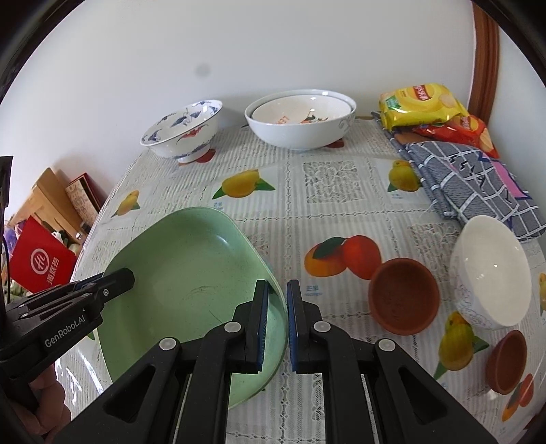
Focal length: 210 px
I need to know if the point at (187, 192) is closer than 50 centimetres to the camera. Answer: yes
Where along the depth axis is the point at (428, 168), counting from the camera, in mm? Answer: ~227 millimetres
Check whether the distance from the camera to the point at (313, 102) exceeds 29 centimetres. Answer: yes
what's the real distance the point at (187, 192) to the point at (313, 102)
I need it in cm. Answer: ~30.5 centimetres
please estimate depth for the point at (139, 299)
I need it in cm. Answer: ~14.3 centimetres
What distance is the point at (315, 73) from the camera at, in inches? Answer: ~13.9 inches
